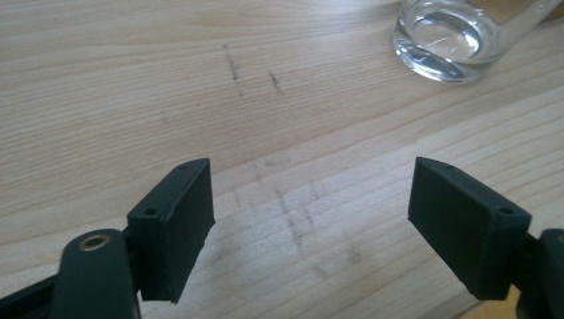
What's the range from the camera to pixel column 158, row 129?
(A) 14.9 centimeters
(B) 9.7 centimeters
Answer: A
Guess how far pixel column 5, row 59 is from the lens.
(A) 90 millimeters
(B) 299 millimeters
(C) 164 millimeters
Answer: C
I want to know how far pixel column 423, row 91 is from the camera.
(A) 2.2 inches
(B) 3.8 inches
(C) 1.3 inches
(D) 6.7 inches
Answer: D
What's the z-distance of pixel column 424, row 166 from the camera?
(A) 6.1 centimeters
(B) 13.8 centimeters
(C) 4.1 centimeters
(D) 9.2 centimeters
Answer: D
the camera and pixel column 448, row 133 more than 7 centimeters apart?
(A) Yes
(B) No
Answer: A
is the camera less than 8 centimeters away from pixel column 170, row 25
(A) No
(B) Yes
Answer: A
